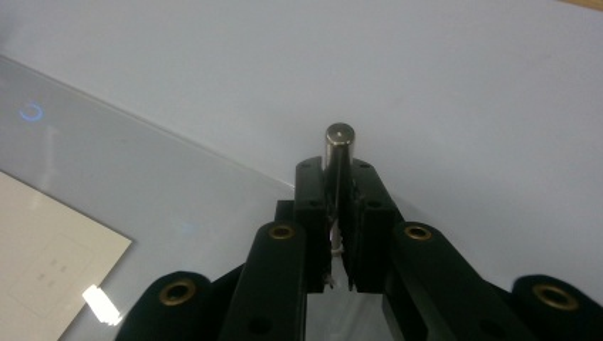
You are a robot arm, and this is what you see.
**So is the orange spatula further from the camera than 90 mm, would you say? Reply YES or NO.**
not in this picture

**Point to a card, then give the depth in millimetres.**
<57, 256>, 132 mm

